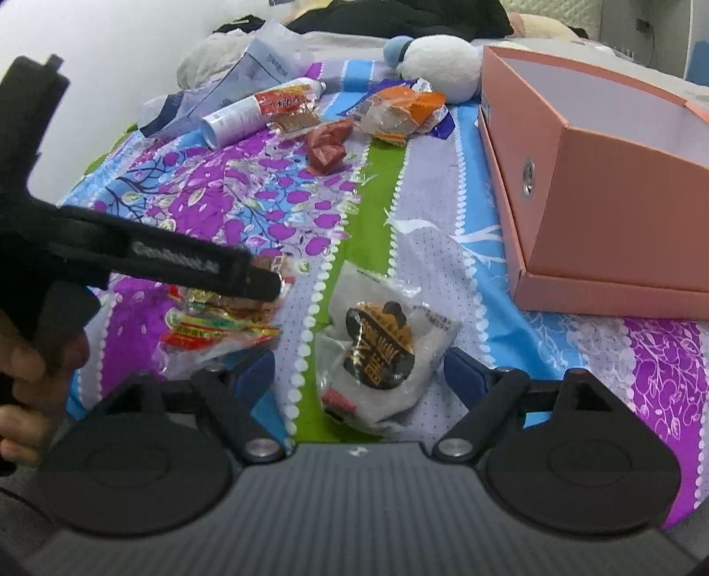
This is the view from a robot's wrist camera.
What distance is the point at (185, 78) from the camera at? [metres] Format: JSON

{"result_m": 0.888}

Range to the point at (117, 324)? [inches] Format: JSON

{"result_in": 8.2}

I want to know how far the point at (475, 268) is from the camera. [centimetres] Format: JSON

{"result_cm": 20.6}

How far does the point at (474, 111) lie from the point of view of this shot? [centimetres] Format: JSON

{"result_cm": 42.1}

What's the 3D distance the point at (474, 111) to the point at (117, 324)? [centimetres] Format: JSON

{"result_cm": 50.4}

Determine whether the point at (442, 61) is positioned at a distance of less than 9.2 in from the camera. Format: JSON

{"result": false}

